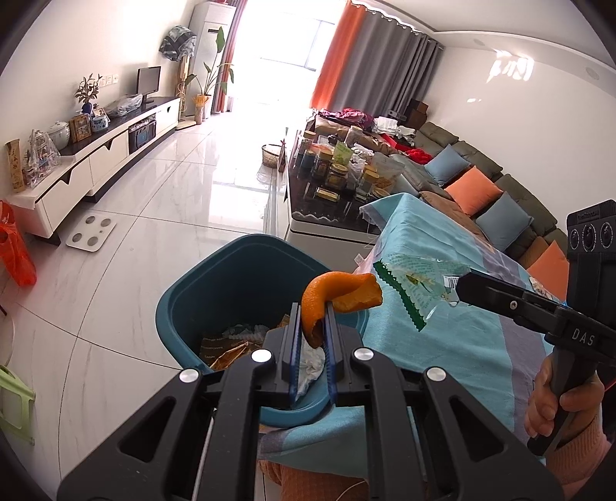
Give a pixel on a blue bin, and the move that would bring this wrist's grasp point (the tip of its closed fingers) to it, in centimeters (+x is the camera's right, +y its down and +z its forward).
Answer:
(239, 278), offset (-9.7, 0.5, 17.1)

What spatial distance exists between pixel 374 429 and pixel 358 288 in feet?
0.29

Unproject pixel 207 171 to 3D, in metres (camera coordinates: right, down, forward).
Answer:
(-0.860, -0.620, 1.729)

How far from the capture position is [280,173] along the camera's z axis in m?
1.88

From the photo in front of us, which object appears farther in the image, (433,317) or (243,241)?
(243,241)

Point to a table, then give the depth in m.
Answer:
(443,347), 0.201 m

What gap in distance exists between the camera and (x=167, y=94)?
2.04m

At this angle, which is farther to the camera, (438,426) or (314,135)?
(314,135)

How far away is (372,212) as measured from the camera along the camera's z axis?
0.51m

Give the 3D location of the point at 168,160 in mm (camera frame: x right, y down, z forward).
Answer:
(-1264, -763, 1694)

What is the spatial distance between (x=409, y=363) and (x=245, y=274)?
228mm

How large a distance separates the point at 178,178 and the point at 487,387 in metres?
1.96

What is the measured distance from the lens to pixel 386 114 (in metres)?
3.21

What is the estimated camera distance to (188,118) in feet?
8.07

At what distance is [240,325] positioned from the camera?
346 mm

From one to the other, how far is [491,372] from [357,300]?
225 mm

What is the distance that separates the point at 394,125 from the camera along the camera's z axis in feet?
8.68

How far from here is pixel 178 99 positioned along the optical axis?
1.95 metres
